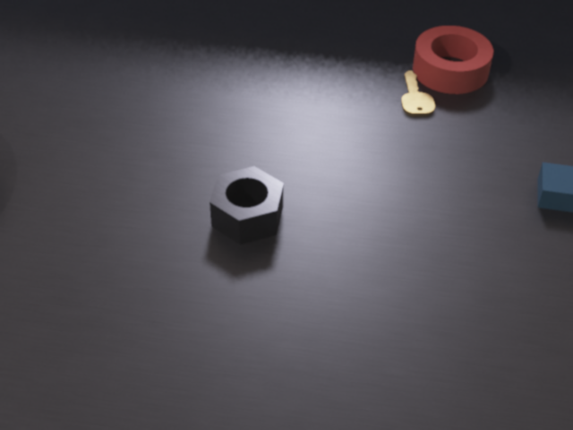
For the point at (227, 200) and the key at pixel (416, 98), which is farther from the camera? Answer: key at pixel (416, 98)
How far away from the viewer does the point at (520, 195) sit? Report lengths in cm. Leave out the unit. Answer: 54.5
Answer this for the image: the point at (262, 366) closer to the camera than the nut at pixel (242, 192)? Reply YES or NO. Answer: YES
